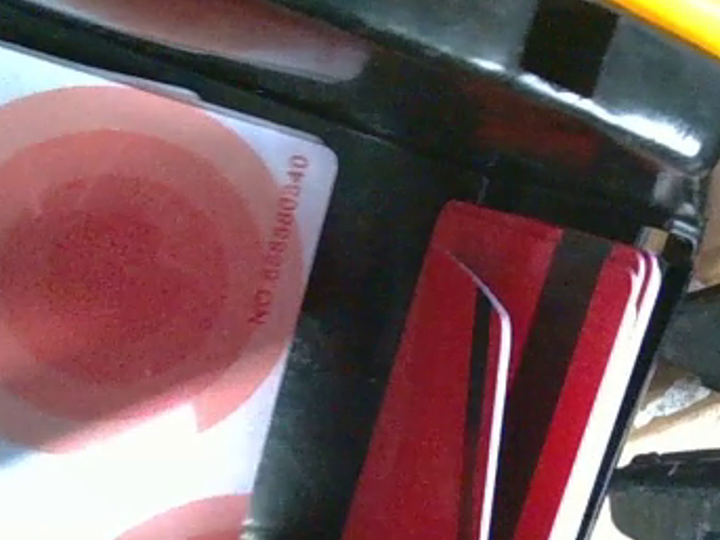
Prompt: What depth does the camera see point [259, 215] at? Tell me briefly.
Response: Depth: 12.5 cm.

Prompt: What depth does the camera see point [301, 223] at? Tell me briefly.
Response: Depth: 12.7 cm.

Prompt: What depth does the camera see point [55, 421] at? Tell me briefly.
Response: Depth: 12.3 cm.

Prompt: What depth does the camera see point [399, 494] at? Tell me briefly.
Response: Depth: 12.1 cm.

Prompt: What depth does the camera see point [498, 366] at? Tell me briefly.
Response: Depth: 10.5 cm.

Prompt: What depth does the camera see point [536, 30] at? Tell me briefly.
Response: Depth: 6.1 cm.

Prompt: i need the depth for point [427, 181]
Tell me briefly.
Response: Estimated at 13.7 cm.

